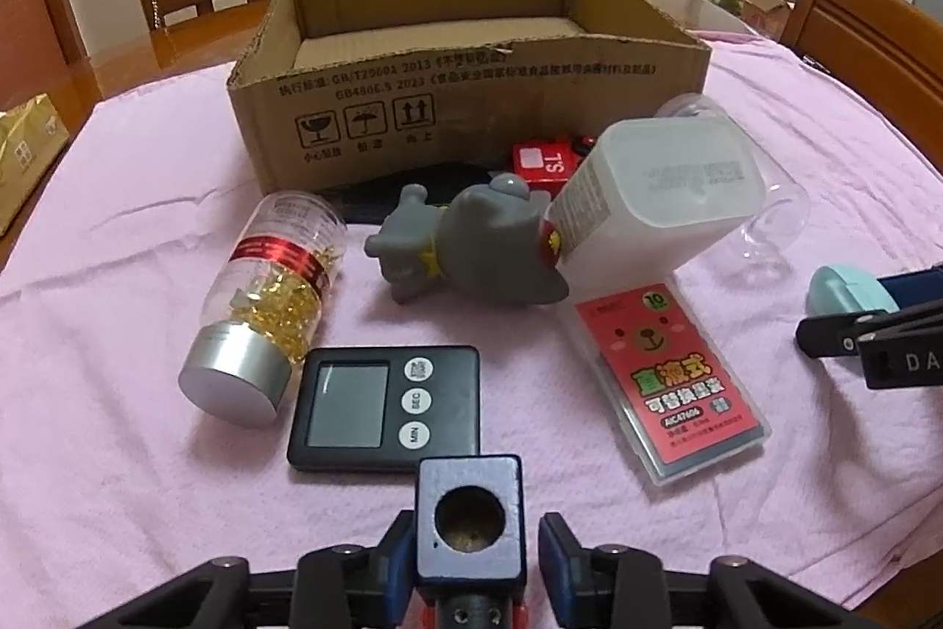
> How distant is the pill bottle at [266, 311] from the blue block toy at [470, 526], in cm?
10.7 centimetres
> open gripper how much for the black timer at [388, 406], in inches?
2.7 inches
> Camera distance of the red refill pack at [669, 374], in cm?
19.9 centimetres
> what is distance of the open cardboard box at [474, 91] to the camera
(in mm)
238 millimetres
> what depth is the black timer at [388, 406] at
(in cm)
19.3 centimetres
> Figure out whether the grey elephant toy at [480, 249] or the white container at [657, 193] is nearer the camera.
The white container
